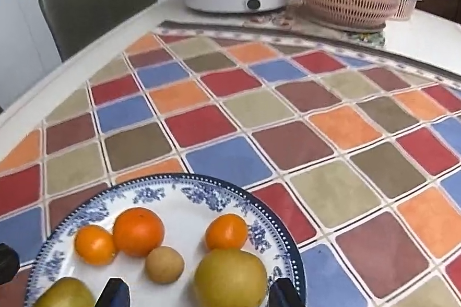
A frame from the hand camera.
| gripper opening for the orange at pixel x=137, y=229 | 4.0cm |
